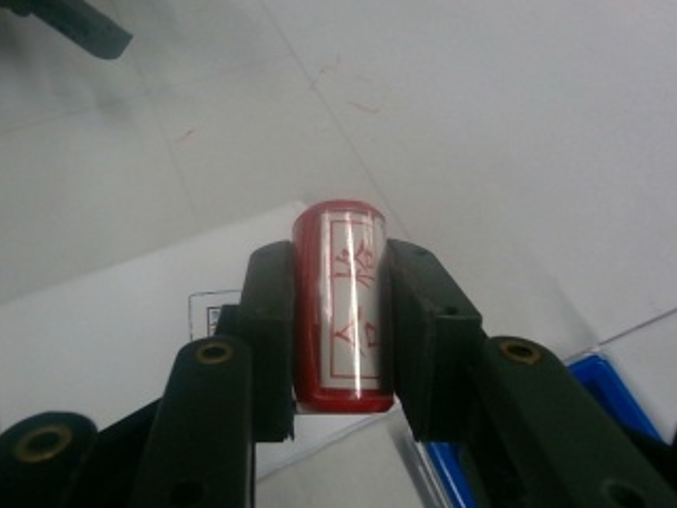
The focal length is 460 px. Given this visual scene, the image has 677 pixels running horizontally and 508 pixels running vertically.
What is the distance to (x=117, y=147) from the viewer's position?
0.23 m

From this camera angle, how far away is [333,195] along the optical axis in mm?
234

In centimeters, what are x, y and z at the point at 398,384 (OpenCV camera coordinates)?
(1.1, 2.5, 8.8)

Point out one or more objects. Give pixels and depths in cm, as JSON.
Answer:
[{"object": "red seal stamp", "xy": [341, 307], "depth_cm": 9.1}]

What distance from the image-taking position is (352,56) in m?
0.29

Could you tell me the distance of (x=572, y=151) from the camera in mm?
266

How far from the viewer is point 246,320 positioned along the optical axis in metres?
0.07

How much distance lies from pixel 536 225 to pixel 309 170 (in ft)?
0.38

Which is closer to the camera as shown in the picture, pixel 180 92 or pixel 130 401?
pixel 130 401

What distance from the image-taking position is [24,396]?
171 mm

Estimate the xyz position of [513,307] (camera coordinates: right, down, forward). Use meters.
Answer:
(0.078, 0.024, 0.215)

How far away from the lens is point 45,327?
0.18 m

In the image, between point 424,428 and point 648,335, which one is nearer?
point 424,428

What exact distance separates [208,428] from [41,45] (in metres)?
0.30

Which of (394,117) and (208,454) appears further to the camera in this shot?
(394,117)

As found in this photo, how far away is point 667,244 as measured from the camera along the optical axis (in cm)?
24.2

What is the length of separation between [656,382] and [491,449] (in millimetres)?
178

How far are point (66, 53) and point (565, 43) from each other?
315 mm
